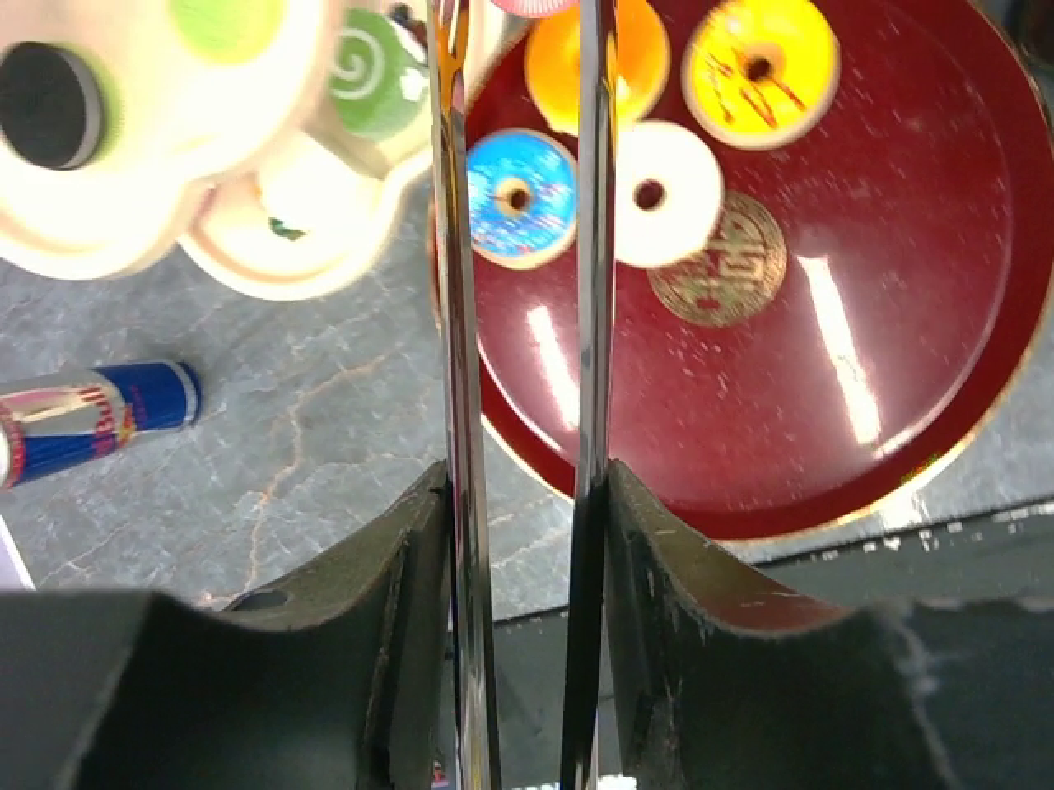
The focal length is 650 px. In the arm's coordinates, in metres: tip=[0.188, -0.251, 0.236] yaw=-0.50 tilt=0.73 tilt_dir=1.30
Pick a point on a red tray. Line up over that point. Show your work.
Red tray: pixel (769, 423)
Where the gripper would land: (611, 372)
Gap right in the picture: about 0.086 m
Gap up in the picture: about -0.026 m
Picture right, in the arm's axes = (cos(yaw), sin(yaw)) = (cos(-0.50), sin(-0.50)) = (0.878, -0.479)
Picture up, in the arm's axes = (-sin(yaw), cos(yaw)) = (0.479, 0.878)
Move = gap right * picture right + gap up * picture up = 0.086 * (0.878, -0.479) + (-0.026) * (0.479, 0.878) = (0.063, -0.064) m
New position = tip + move = (0.188, -0.251) + (0.063, -0.064) = (0.251, -0.315) m
Distance to move = sqrt(0.063^2 + (-0.064)^2) = 0.090 m
Lined up before the move (within 0.02 m)? 0.090 >= 0.02, so no
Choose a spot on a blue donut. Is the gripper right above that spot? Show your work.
Blue donut: pixel (514, 160)
Where the gripper would land: (611, 372)
Gap right in the picture: about -0.047 m
Gap up in the picture: about 0.110 m
Picture right, in the arm's axes = (cos(yaw), sin(yaw)) = (cos(-0.50), sin(-0.50)) = (0.878, -0.479)
Picture up, in the arm's axes = (-sin(yaw), cos(yaw)) = (0.479, 0.878)
Move = gap right * picture right + gap up * picture up = -0.047 * (0.878, -0.479) + 0.110 * (0.479, 0.878) = (0.011, 0.119) m
New position = tip + move = (0.188, -0.251) + (0.011, 0.119) = (0.199, -0.132) m
Distance to move = sqrt(0.011^2 + 0.119^2) = 0.120 m
Lined up (within 0.02 m)? 0.120 >= 0.02, so no
